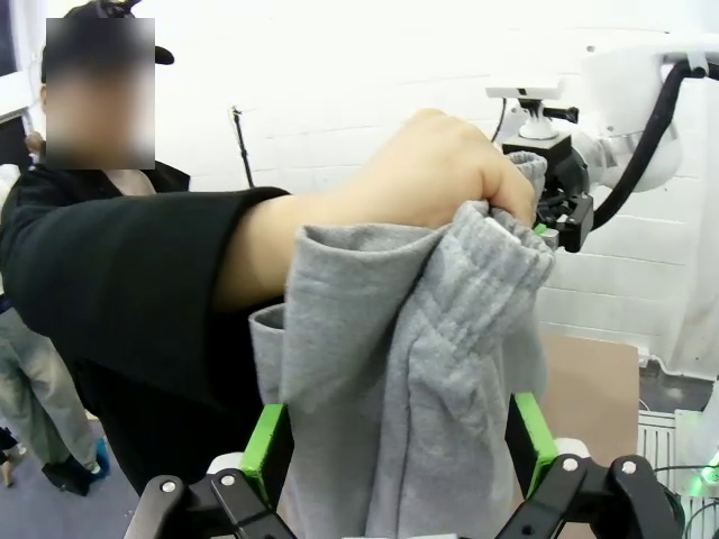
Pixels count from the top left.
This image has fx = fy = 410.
please estimate depth for the spot at pixel (629, 359)
Roughly is fine. Use a full sentence.
From where the picture was taken, the spot at pixel (629, 359) is about 0.7 metres away.
Looking at this photo, what's the depth of the spot at pixel (327, 15)? Roughly is fine. Use a full sentence.
From the lens, the spot at pixel (327, 15) is about 1.7 metres away.
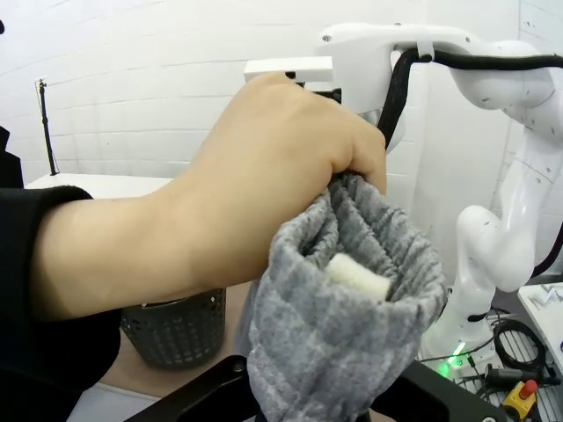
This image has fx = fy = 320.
please estimate depth for the spot at pixel (497, 120)
Roughly is fine. Use a full sentence.
From where the picture was taken, the spot at pixel (497, 120) is about 1.5 metres away.
Looking at this photo, what's the depth of the spot at pixel (408, 110)? Roughly is fine. Use a full sentence.
From the lens, the spot at pixel (408, 110) is about 1.5 metres away.
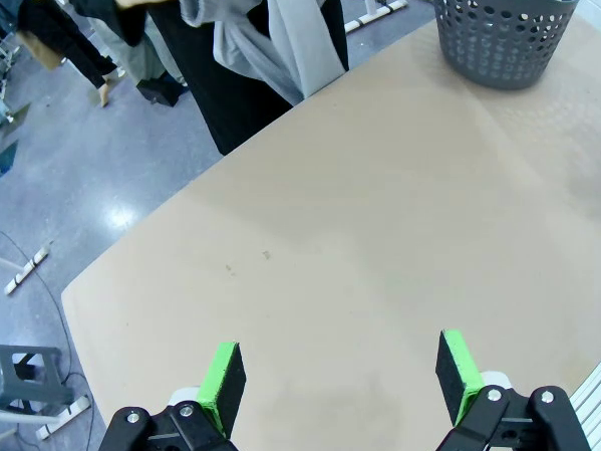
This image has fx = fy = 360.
please estimate depth for the spot at pixel (155, 153)
Roughly is fine. Use a full sentence.
From where the picture was taken, the spot at pixel (155, 153) is about 1.8 metres away.
Looking at this photo, what's the depth of the spot at pixel (142, 386)? Roughly is fine. Use a full sentence.
From the lens, the spot at pixel (142, 386) is about 0.5 metres away.
